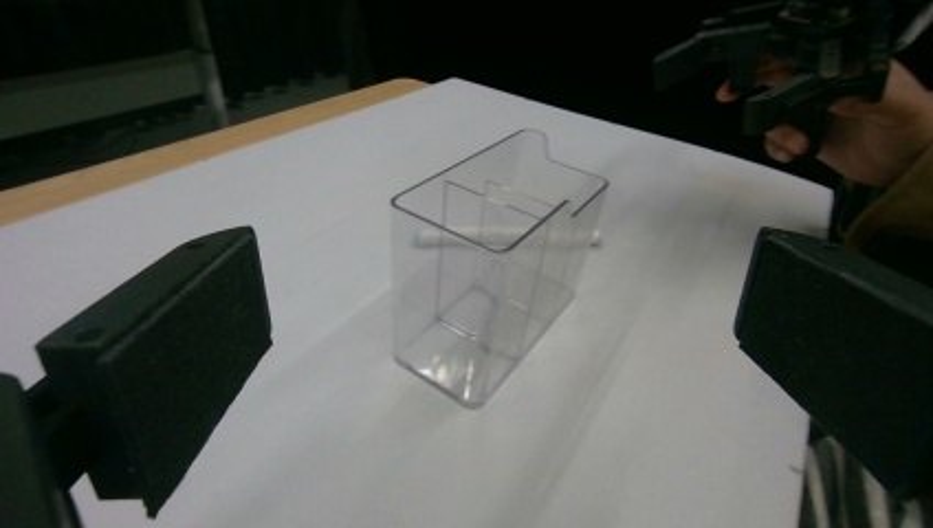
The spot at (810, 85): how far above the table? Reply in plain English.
Its height is 143 millimeters.
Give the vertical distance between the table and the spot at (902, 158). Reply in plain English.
It's 94 millimeters up.
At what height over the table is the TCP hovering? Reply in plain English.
The tips are 142 millimeters up.
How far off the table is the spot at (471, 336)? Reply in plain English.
Its height is 48 millimeters.
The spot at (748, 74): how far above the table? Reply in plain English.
It's 129 millimeters up.
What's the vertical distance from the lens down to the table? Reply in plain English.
The camera is at 209 millimeters.
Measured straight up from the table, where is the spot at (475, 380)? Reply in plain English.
It's 18 millimeters up.
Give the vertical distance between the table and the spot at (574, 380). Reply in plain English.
It's 0 millimeters up.
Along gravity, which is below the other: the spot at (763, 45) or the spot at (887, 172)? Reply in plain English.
The spot at (887, 172) is lower.
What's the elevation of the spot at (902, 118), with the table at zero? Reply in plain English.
Its height is 121 millimeters.
